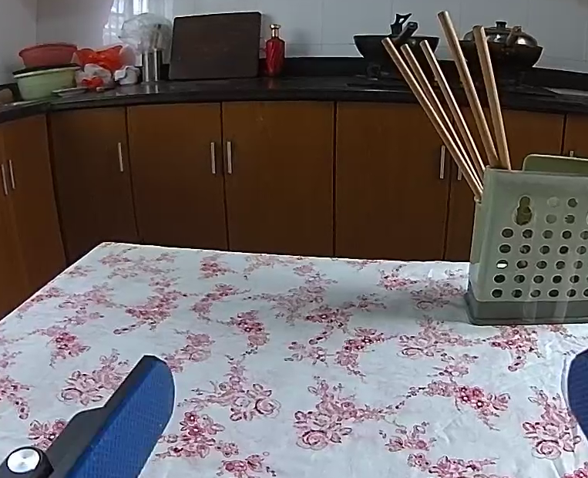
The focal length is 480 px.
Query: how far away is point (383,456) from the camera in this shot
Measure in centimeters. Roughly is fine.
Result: 26 centimeters
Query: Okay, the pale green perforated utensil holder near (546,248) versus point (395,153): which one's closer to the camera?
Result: the pale green perforated utensil holder near (546,248)
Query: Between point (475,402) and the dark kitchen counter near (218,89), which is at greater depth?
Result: the dark kitchen counter near (218,89)
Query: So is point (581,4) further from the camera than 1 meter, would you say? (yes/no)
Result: yes
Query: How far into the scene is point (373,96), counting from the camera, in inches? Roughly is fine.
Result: 56 inches
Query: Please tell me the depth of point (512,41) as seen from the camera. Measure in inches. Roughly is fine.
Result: 55 inches
